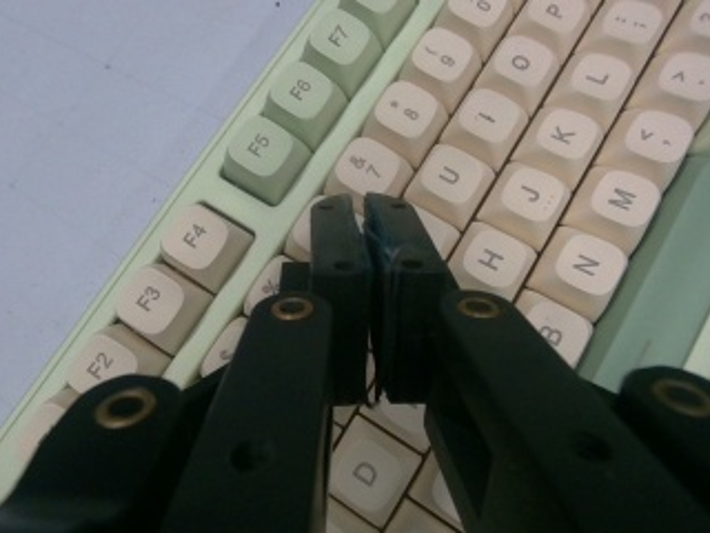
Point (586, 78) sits 13 cm from the camera.
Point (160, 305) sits 11 cm from the camera.
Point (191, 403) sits 7 cm from the camera.
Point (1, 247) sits 17 cm from the camera.
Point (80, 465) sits 5 cm from the camera.
